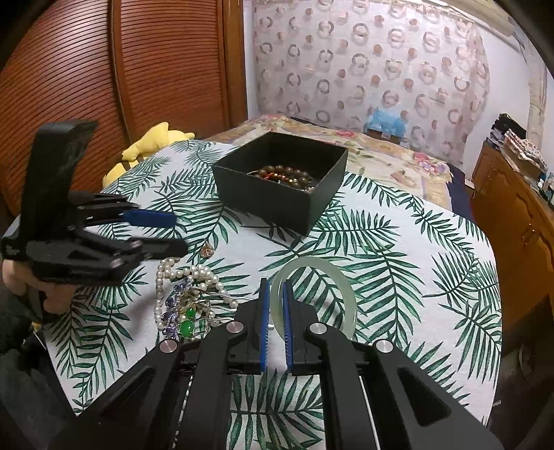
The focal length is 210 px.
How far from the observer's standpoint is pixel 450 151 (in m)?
1.333

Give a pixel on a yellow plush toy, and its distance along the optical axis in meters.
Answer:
(152,142), 0.622 meters

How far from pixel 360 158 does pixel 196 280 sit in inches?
41.30

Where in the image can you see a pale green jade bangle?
(341, 280)

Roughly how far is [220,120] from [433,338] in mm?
1485

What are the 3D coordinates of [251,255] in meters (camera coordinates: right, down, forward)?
(-0.024, 0.022, 0.213)

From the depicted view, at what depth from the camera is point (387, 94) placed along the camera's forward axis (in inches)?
55.33

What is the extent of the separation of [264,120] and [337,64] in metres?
0.995

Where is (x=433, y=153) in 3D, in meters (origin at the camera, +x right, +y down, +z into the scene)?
(1.436, -0.732, 1.448)

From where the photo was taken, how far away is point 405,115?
1425mm

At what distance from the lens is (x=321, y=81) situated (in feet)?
5.283

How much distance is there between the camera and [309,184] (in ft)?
0.903

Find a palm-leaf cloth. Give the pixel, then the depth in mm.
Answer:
[398, 249], 210 mm

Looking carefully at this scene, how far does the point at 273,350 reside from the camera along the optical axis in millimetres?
147

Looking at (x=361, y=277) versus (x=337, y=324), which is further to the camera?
(x=361, y=277)

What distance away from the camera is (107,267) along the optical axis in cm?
10.2

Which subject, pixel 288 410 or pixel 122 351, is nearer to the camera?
pixel 288 410

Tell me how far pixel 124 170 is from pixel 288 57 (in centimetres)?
190.8

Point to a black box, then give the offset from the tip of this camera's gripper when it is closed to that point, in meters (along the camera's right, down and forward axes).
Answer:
[277,194], offset (0.000, -0.075, 0.079)

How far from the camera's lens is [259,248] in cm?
22.0

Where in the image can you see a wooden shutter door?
(156,62)

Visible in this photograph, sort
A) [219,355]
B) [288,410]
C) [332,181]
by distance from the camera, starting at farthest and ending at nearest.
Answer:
[332,181], [288,410], [219,355]
